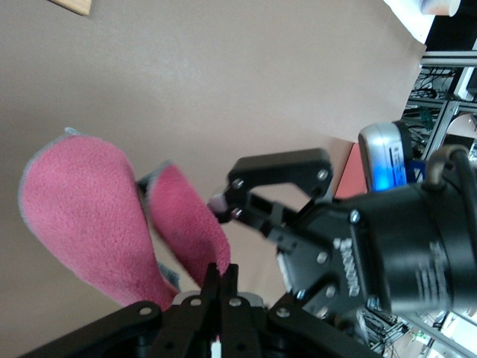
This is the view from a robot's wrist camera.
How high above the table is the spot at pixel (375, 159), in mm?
390 millimeters
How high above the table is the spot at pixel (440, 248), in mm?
454 millimeters
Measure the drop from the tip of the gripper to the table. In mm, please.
383 millimeters
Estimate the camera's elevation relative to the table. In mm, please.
487 millimeters
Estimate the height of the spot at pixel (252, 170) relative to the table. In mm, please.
349 millimeters
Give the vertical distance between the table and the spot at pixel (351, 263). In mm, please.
416 millimeters
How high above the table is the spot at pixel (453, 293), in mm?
468 millimeters
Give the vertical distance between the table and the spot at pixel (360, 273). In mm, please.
422 millimeters
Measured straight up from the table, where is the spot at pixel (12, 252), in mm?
0 millimeters
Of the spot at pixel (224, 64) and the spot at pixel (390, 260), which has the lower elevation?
the spot at pixel (224, 64)
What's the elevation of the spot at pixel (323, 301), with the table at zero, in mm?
411 millimeters
